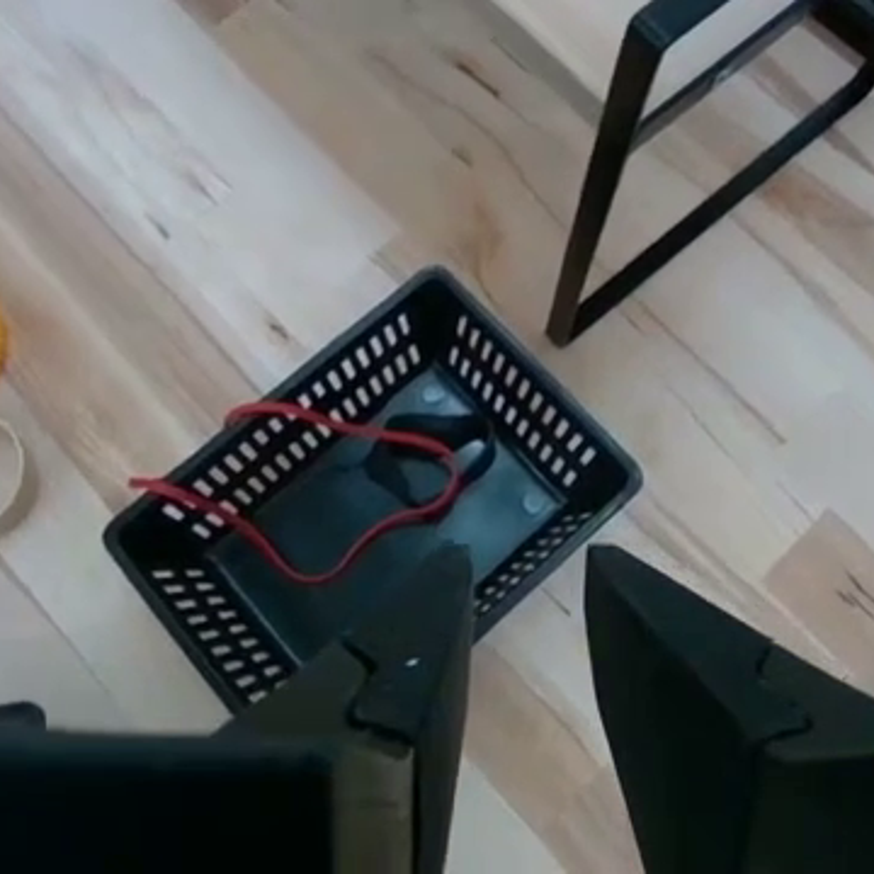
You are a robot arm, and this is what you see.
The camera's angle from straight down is 15 degrees.
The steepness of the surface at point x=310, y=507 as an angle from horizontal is 1 degree.
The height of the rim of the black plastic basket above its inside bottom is 5.2 centimeters.
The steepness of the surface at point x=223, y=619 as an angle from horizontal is 77 degrees.
